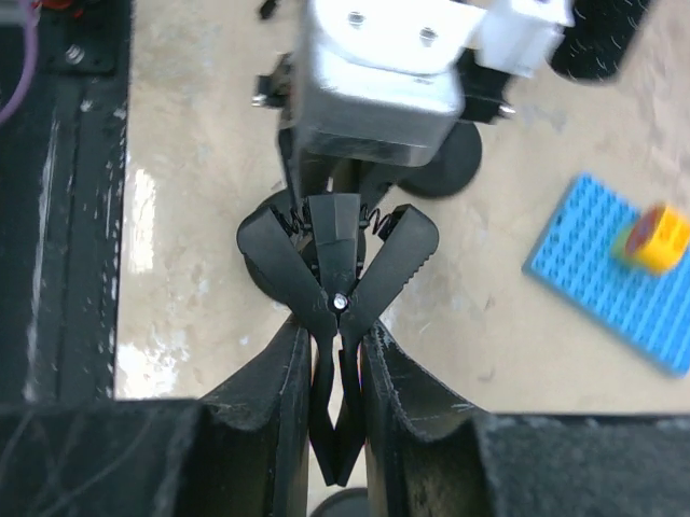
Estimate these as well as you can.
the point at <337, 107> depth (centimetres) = 12.3
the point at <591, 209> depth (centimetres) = 48.5
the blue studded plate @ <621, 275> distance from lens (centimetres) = 47.1
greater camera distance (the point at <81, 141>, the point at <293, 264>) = point at <81, 141>
